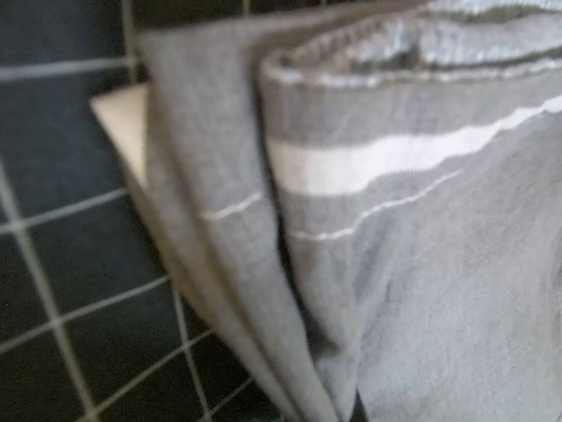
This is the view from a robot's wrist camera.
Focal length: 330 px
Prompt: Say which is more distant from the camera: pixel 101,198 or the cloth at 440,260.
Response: Depth comparison of pixel 101,198 and the cloth at 440,260: the farther is the cloth at 440,260.

